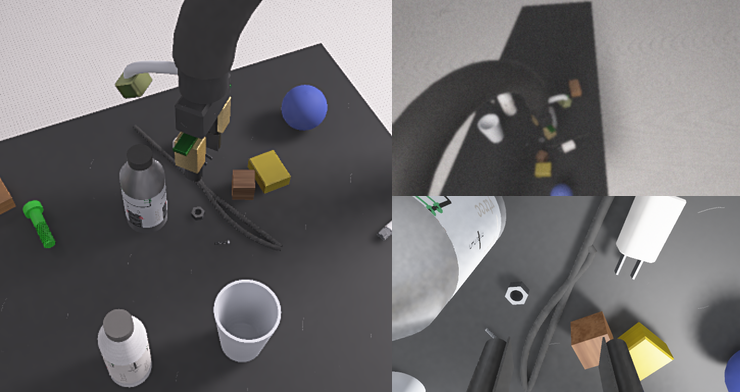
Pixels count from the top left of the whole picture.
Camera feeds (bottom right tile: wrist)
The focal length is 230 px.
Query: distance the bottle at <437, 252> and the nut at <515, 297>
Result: 11.5 centimeters
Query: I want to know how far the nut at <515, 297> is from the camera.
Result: 18.8 centimeters
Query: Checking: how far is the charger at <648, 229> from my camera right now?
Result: 13.9 centimeters
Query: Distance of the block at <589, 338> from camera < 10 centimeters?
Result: No
